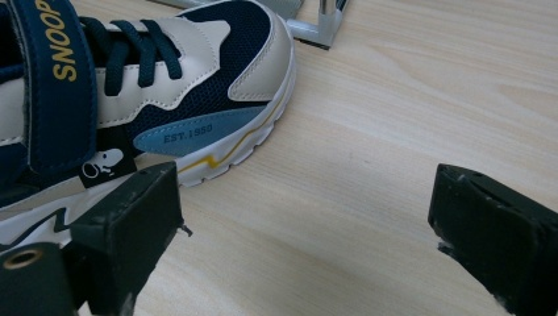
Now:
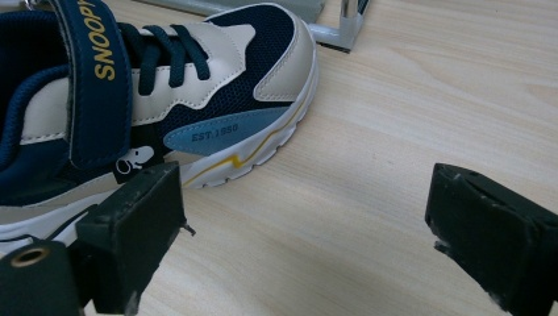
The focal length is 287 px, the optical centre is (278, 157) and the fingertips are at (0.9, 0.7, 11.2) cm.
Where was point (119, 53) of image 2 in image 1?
[81, 51]
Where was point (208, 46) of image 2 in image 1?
[181, 43]
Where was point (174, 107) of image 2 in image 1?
[144, 108]
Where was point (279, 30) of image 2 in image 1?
[255, 28]
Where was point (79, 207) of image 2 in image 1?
[45, 211]
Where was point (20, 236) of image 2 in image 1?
out of view
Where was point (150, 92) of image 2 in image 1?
[117, 93]
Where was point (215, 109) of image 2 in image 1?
[188, 110]
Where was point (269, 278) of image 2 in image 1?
[245, 279]
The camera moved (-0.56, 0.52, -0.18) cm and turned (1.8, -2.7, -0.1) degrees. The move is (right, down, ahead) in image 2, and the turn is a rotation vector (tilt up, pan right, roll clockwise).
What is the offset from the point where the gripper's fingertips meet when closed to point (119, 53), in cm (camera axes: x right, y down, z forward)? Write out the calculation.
In image 1: (81, 51)
Lens distortion: small
Without the rotation = (81, 51) rotated by (-1.8, 2.7, 0.1) degrees = (102, 64)
Shift in x = 102 − 119 = -17 px
Pixels from centre = 102 − 278 = -176 px
Depth = (focal length × move right − pixels from centre × move ahead) / shift = (287 × (-0.56) − (-176) × (-0.18)) / (-17) = (-160.72 − 31.68) / (-17) = -192.4 / (-17) = 11.3 cm
Right of the camera = (x − centre x) × depth / focal length = (119 − 278) × 11.3 / 287 = -6.3 cm
Down from the camera = (y − centre y) × depth / focal length = (53 − 157) × 11.3 / 287 = -4.1 cm
Offset = (right, down, depth) − fingertips = (-6.3, -4.1, 11.3) − (0.9, 0.7, 11.2) = (-7.2, -4.8, 0.1) cm
Between the fingers? no
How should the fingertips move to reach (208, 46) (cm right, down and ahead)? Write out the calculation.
In image 1: (181, 43)
Lens distortion: small
Without the rotation = (181, 43) rotated by (-1.8, 2.7, 0.1) degrees = (197, 55)
Shift in x = 197 − 208 = -11 px
Pixels from centre = 197 − 278 = -81 px
Depth = (focal length × move right − pixels from centre × move ahead) / shift = (287 × (-0.56) − (-81) × (-0.18)) / (-11) = (-160.72 − 14.58) / (-11) = -175.3 / (-11) = 15.9 cm
Right of the camera = (x − centre x) × depth / focal length = (208 − 278) × 15.9 / 287 = -3.9 cm
Down from the camera = (y − centre y) × depth / focal length = (46 − 157) × 15.9 / 287 = -6.1 cm
Offset = (right, down, depth) − fingertips = (-3.9, -6.1, 15.9) − (0.9, 0.7, 11.2) = (-4.8, -6.8, 4.7) cm
Between the fingers? no
